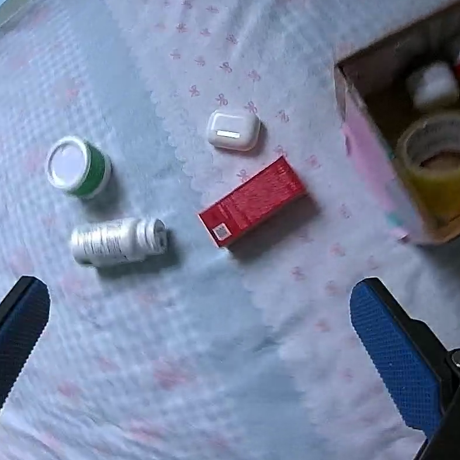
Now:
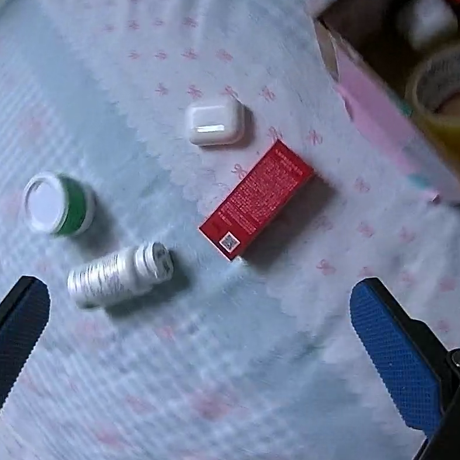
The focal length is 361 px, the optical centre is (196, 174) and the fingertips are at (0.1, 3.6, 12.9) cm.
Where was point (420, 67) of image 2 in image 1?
[416, 124]
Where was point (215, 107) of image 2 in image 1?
[236, 117]
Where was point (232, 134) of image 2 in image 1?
[245, 143]
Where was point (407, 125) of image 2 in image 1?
[389, 169]
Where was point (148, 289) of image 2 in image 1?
[142, 258]
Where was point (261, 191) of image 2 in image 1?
[258, 196]
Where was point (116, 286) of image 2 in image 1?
[114, 249]
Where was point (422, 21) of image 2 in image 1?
[428, 86]
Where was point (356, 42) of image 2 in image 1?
[364, 93]
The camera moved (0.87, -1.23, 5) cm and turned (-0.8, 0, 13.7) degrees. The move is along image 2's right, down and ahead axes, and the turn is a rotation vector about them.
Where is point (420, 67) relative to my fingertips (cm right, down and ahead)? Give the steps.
In image 1: (416, 124)
Lens distortion: too large to triangulate
Depth by eye ~ 23.9 cm
Right of the camera ~ 17.9 cm
Down from the camera ~ -8.6 cm
From the fingertips = (right, down, depth) - fingertips = (17.9, -8.6, 23.9) - (0.1, 3.6, 12.9) = (17.8, -12.2, 11.0) cm
Between the fingers? no
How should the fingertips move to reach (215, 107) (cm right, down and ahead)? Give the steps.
In image 1: (236, 117)
Lens distortion: small
Corrected for the turn = (236, 117) rotated by (0.8, 0, -13.7) degrees = (221, 104)
Shift in x = 221 - 215 = 6 px, too small to triangulate
Depth by eye ~ 32.8 cm
Right of the camera = (x - centre x) * depth / focal length = (215 - 196) * 32.8 / 361 = 1.7 cm
Down from the camera = (y - centre y) * depth / focal length = (107 - 174) * 32.8 / 361 = -6.1 cm
From the fingertips = (right, down, depth) - fingertips = (1.7, -6.1, 32.8) - (0.1, 3.6, 12.9) = (1.6, -9.7, 19.9) cm
Between the fingers? no
